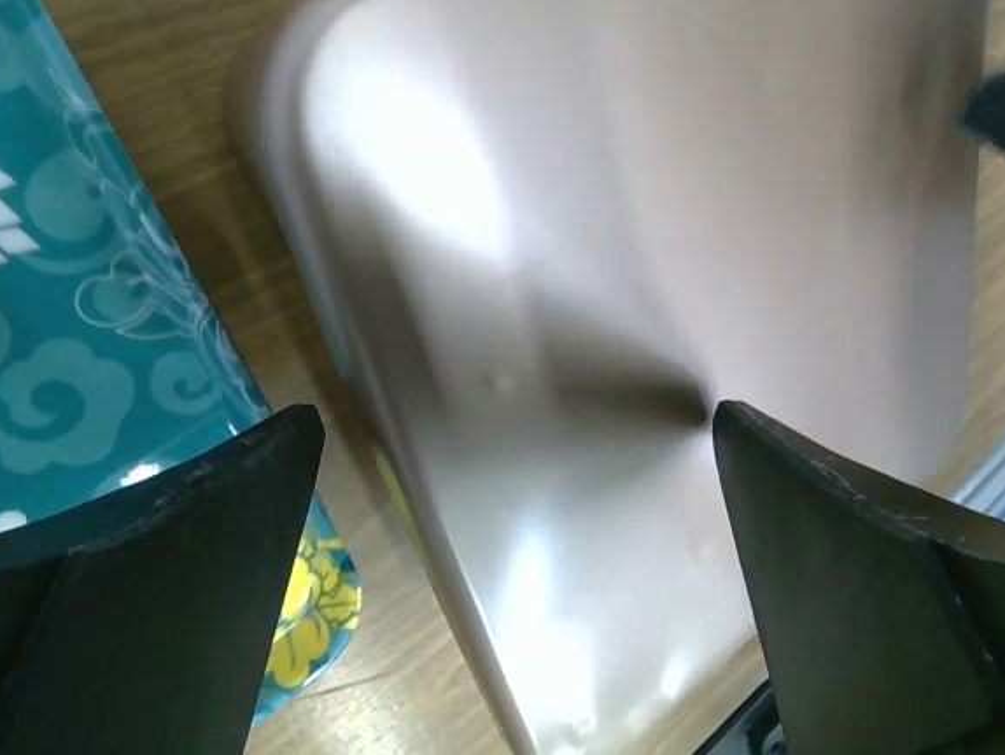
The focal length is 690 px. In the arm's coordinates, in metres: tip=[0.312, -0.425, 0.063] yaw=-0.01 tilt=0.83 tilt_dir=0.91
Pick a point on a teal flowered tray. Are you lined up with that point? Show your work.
Teal flowered tray: at (102, 373)
Where the gripper would land if lowered vertically: (514, 421)
Error right in the image ≈ -0.074 m
Error up in the image ≈ 0.011 m
Image right, in the arm's axes = (cos(yaw), sin(yaw)) = (cos(-0.01), sin(-0.01)) = (1.000, -0.010)
Image up, in the arm's axes = (-sin(yaw), cos(yaw)) = (0.010, 1.000)
Move = error right × image right + error up × image up = -0.074 × (1.000, -0.010) + 0.011 × (0.010, 1.000) = (-0.074, 0.012) m
Target = tip + move = (0.312, -0.425) + (-0.074, 0.012) = (0.238, -0.413) m
Length of the move = √((-0.074)² + 0.012²) = 0.075 m
Lined up (within 0.02 m)? 0.075 ≥ 0.02, so no
